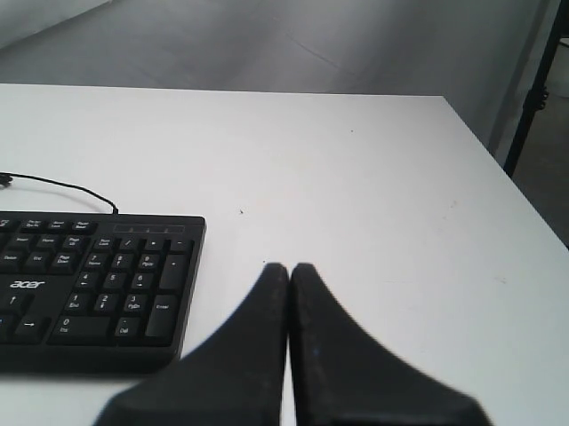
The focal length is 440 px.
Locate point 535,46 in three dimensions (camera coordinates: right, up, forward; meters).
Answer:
(0.510, 0.301, 0.896)

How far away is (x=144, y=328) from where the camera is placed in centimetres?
28.6

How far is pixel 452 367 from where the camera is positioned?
30.0 cm

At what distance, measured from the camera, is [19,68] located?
864mm

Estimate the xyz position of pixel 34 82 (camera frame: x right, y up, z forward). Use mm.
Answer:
(-497, 224, 881)

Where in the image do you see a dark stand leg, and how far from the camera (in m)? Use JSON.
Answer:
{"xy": [534, 88], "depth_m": 0.923}

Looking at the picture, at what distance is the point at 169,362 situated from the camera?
27.6 cm

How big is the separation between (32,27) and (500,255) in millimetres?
866

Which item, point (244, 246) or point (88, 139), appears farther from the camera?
point (88, 139)

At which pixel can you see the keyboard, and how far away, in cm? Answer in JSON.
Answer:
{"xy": [98, 288], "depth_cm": 31.0}

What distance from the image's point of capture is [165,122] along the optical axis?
0.581 meters

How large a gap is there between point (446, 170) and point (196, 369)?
1.639 ft

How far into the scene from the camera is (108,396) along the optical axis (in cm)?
26.8

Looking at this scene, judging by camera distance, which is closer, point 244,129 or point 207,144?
point 207,144

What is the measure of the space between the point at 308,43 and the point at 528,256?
605 millimetres

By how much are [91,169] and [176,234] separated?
179 millimetres

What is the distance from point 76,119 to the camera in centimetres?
57.3

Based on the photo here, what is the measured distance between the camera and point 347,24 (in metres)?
0.844
